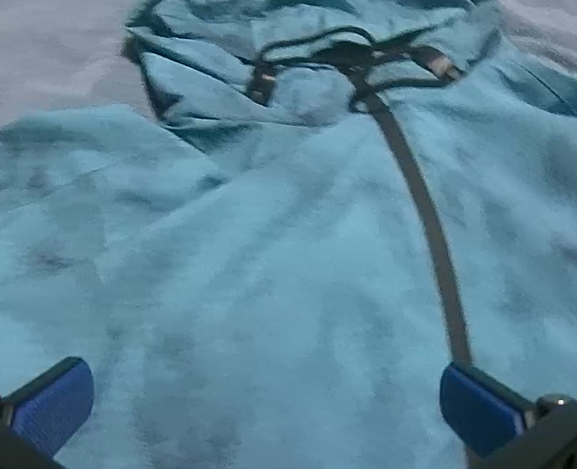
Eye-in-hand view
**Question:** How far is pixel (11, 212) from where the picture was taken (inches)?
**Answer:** 11.8 in

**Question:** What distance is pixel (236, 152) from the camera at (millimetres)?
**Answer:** 347 mm

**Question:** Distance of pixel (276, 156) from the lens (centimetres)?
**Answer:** 32.0 cm

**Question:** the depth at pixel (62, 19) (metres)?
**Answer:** 0.508 m

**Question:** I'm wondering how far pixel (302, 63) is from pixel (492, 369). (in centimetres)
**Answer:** 28.4 cm

